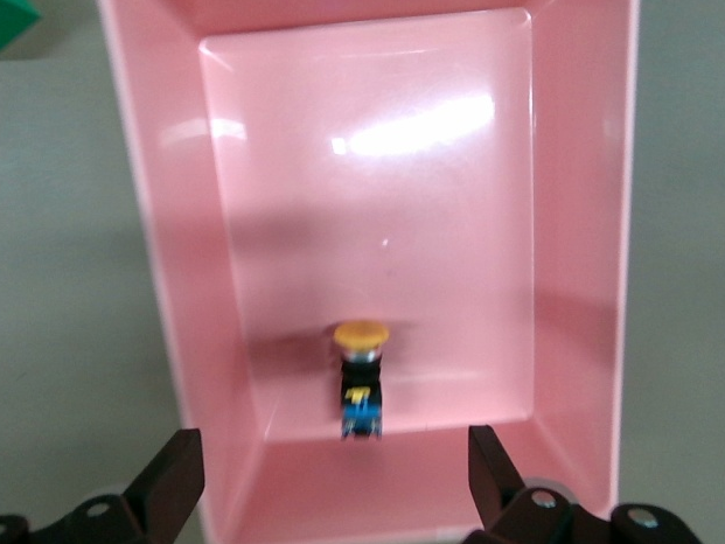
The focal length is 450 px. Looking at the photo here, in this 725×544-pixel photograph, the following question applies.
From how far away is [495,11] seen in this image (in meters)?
0.287

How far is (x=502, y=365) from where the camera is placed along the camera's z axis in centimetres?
34.6

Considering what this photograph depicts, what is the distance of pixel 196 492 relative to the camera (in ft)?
0.475

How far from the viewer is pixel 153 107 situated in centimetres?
23.6

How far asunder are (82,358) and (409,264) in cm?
25.8

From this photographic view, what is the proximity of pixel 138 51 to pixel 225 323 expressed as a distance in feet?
0.562

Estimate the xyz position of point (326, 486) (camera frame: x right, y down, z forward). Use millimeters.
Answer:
(-25, 146, 308)

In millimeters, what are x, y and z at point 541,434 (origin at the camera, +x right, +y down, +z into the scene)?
(133, 121, 333)

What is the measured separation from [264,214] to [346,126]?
83 mm

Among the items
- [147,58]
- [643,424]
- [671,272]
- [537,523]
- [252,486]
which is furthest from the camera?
[643,424]

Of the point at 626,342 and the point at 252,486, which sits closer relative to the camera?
the point at 252,486

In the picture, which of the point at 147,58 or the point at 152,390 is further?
the point at 152,390

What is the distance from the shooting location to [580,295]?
26.7 centimetres

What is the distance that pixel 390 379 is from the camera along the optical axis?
35.0 cm

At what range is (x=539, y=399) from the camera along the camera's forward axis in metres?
0.339

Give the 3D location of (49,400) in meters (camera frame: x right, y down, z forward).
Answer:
(-0.244, 0.101, 0.350)

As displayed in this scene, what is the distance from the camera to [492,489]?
0.119m

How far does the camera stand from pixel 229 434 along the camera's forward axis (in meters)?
0.305

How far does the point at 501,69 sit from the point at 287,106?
0.474 feet

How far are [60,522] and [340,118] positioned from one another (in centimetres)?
26.4

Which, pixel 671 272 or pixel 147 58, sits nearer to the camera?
pixel 147 58

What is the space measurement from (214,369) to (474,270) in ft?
0.629

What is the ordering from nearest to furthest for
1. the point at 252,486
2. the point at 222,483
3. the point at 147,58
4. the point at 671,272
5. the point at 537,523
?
the point at 537,523 → the point at 147,58 → the point at 222,483 → the point at 252,486 → the point at 671,272
